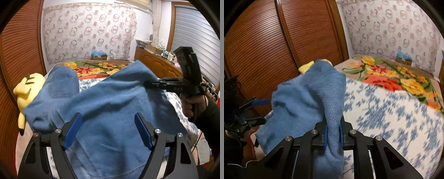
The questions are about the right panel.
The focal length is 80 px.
Prompt: what is distance of pixel 380,40 to the camera
Round it. Write numbers in words.
Response: one hundred thirty-eight centimetres

Prompt: farther from camera: pixel 365,52 or pixel 366,140?
Response: pixel 365,52

Prompt: quick q: pixel 354,52 farther from cam than pixel 364,144?
Response: yes

Prompt: Depth order question: does pixel 291,140 come after pixel 347,21 going away from the camera?
Response: no

Prompt: Could you work out the distance between pixel 347,21 and pixel 364,144? Round it. Write numbers in words.
Response: two hundred thirty-seven centimetres

